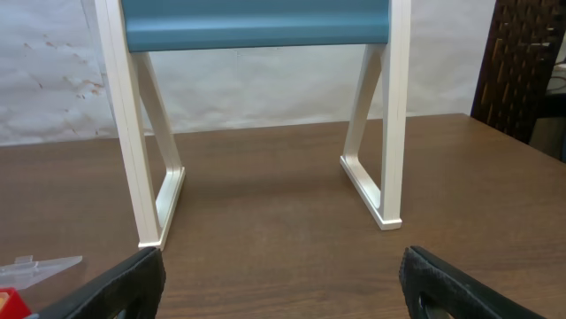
### How far past the fingertips, in the pointing direction, is the white leg at 120,65 (centimeters)? A rough figure will do.
21 centimeters

### What planar nudge makes the fingers point straight at the white leg at 120,65 (centimeters)? A rough figure will do.
left by 16 centimeters / up by 3 centimeters

